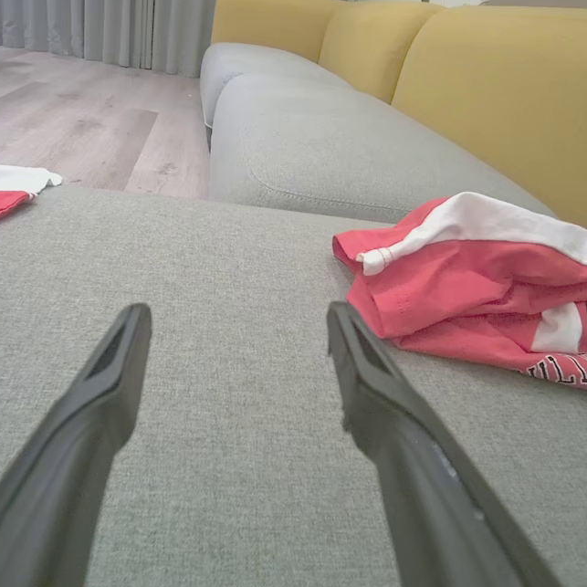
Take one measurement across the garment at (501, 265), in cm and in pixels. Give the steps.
True span ≈ 9.7 cm
Edges: (478, 361), (517, 205)
Span in the image = √((517 − 478)² + (361 − 205)²) = 161 px
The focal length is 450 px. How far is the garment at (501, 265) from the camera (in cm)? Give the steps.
Distance = focal length × true span / span in the image = 450 × 9.7 / 161 = 27.1 cm
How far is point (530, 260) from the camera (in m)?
0.258
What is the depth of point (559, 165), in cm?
81.8
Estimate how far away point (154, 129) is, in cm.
201.3
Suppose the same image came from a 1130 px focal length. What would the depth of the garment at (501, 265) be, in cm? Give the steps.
Distance = focal length × true span / span in the image = 1130 × 9.7 / 161 = 68.1 cm
